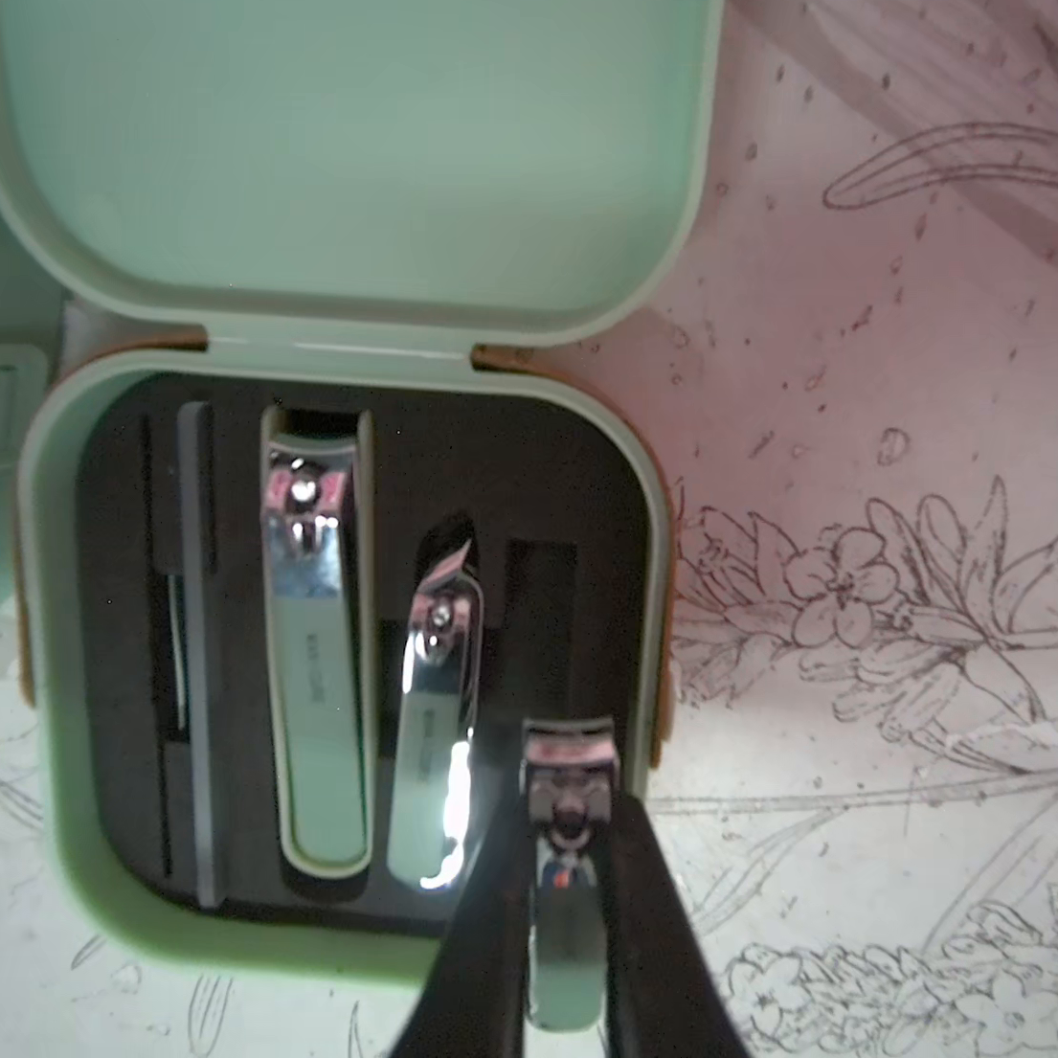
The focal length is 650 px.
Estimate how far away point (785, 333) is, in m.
0.116
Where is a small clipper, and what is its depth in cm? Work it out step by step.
Pixel: (431, 797)
Edges: (423, 889), (453, 522)
Apparent size = √((453 - 423)² + (889 - 522)²) = 368 px
Physical size ≈ 6.5 cm
Depth = focal length · physical size / apparent size = 650 · 6.5 / 368 = 11.5 cm
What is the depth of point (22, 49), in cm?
9.7
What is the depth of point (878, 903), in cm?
13.3
